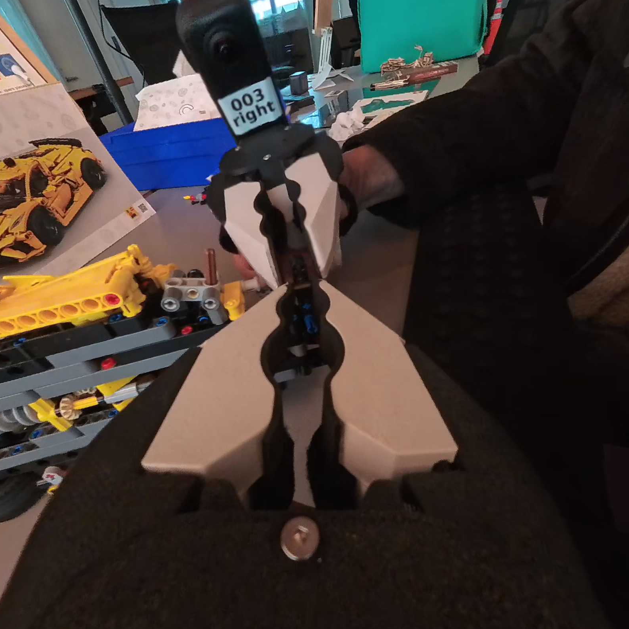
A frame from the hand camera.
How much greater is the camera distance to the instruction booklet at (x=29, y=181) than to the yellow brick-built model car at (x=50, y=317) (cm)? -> About 25.3 centimeters.
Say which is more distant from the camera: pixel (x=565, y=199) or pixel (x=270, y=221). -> Pixel (x=565, y=199).
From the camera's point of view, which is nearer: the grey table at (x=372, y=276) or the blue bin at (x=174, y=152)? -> The grey table.
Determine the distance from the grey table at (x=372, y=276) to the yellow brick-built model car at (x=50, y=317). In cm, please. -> About 23.4 centimeters.
